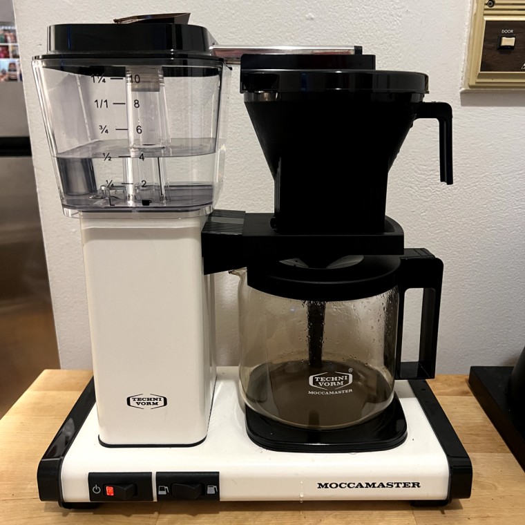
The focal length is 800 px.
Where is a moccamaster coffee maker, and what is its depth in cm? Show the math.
Location: (282, 262)
Endpoints: (171, 20), (306, 497)
Span in the image = √((306 − 171)² + (497 − 20)²) = 496 px
Actual span ≈ 37.8 cm
Depth = focal length × actual span / span in the image = 800 × 37.8 / 496 = 61.0 cm
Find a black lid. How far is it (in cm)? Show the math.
Location: (325, 74)
Endpoints: (240, 70), (427, 79)
Span in the image = √((427 − 240)² + (79 − 70)²) = 187 px
Actual span ≈ 13.1 cm
Depth = focal length × actual span / span in the image = 800 × 13.1 / 187 = 56.0 cm
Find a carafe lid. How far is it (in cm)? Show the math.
Location: (326, 279)
Endpoints: (249, 282), (396, 276)
Span in the image = √((396 − 249)² + (282 − 276)²) = 147 px
Actual span ≈ 11.3 cm
Depth = focal length × actual span / span in the image = 800 × 11.3 / 147 = 61.5 cm
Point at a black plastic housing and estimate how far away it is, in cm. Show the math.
Location: (333, 135)
Endpoints: (273, 56), (383, 224)
Span in the image = √((383 − 273)² + (224 − 56)²) = 201 px
Actual span ≈ 14.5 cm
Depth = focal length × actual span / span in the image = 800 × 14.5 / 201 = 57.7 cm
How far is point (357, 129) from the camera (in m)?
0.568
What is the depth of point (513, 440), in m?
0.682
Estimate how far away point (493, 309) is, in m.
0.837
